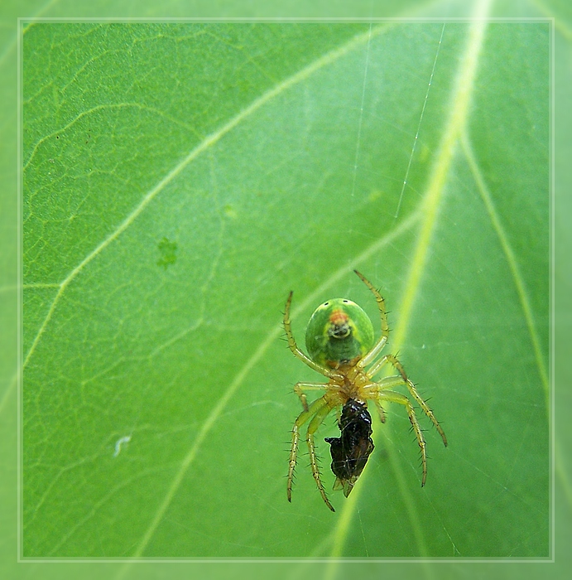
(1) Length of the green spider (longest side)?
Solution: 0.6 inches
